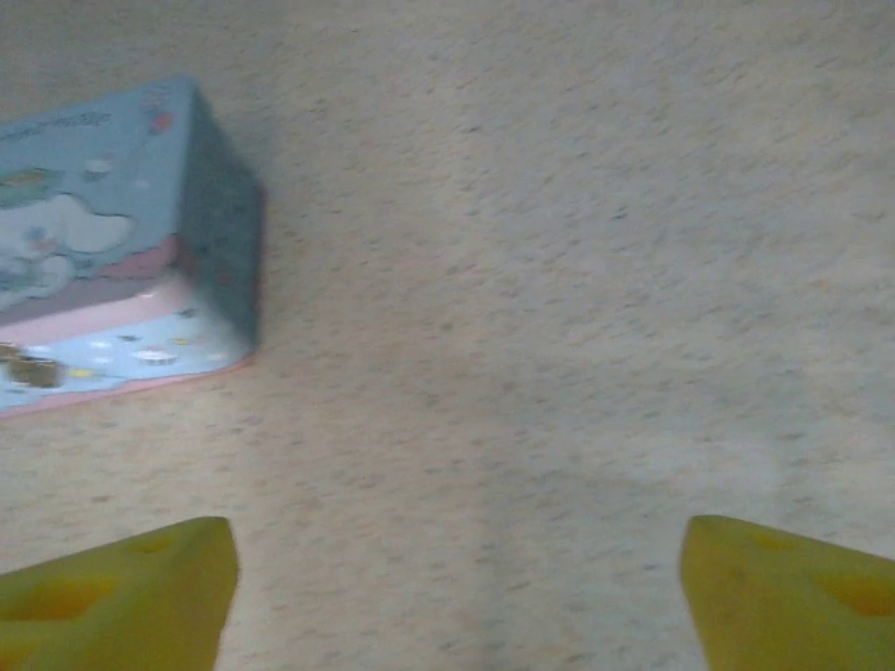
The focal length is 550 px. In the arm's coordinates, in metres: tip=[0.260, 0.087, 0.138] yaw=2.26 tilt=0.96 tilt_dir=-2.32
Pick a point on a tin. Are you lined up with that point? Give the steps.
Tin: at (113, 253)
Spot straight below the gripper: (518, 592)
Error right in the image ≈ -0.149 m
Error up in the image ≈ 0.120 m
Image right, in the arm's axes = (cos(yaw), sin(yaw)) = (cos(2.26), sin(2.26)) = (-0.636, 0.772)
Image up, in the arm's axes = (-sin(yaw), cos(yaw)) = (-0.772, -0.636)
Move = error right × image right + error up × image up = -0.149 × (-0.636, 0.772) + 0.120 × (-0.772, -0.636) = (0.002, -0.191) m
New position = tip + move = (0.260, 0.087) + (0.002, -0.191) = (0.262, -0.104) m
Distance to move = √(0.002² + (-0.191)²) = 0.191 m
Lined up (within 0.02 m)? 0.191 ≥ 0.02, so no
